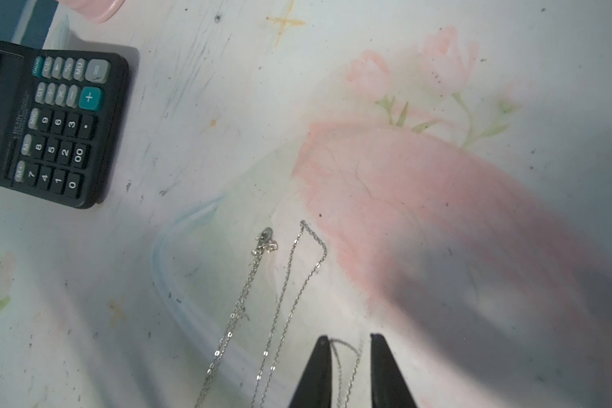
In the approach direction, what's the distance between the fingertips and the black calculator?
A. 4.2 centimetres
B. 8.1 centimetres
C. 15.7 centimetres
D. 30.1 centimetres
C
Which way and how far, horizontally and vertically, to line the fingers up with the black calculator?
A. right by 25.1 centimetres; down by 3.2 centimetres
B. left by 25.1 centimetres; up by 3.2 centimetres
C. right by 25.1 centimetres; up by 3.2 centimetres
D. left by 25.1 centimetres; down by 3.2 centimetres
B
